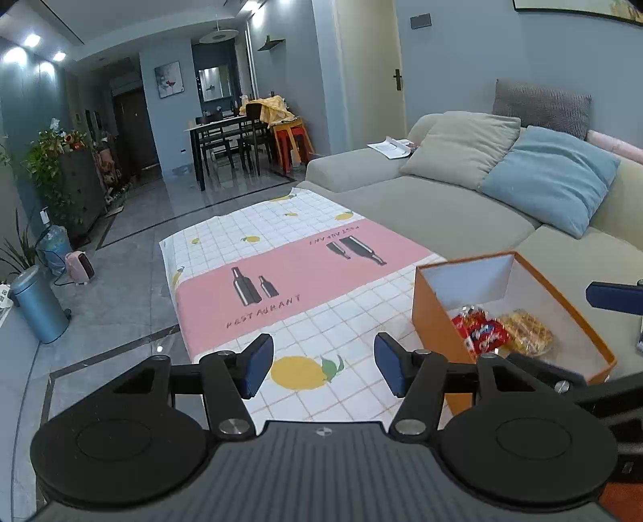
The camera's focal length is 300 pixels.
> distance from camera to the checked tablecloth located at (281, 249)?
About 822 mm.
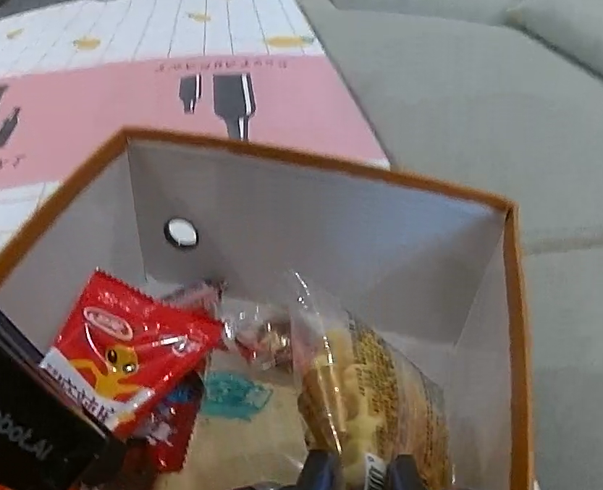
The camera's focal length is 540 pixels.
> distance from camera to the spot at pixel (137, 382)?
About 181 mm.
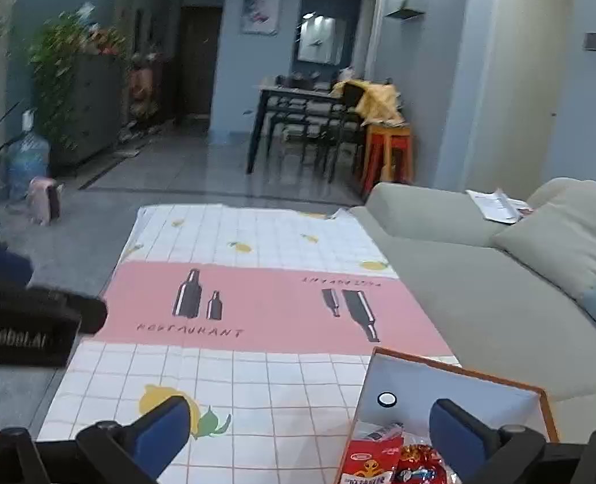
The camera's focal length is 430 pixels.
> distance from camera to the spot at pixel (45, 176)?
About 2453 mm.
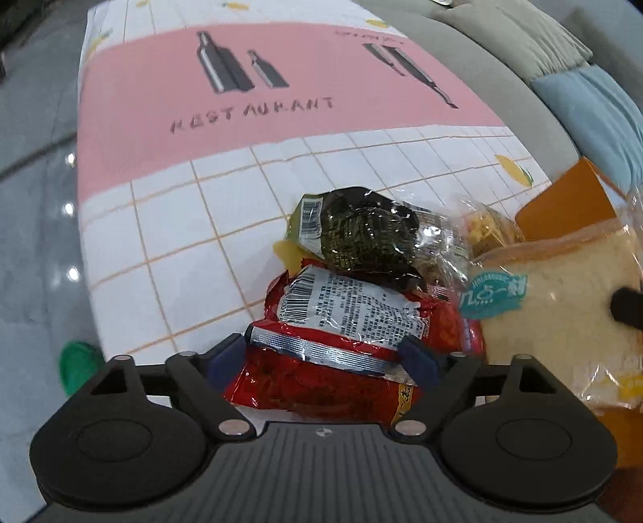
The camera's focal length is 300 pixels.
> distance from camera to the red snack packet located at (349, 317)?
About 147 mm.
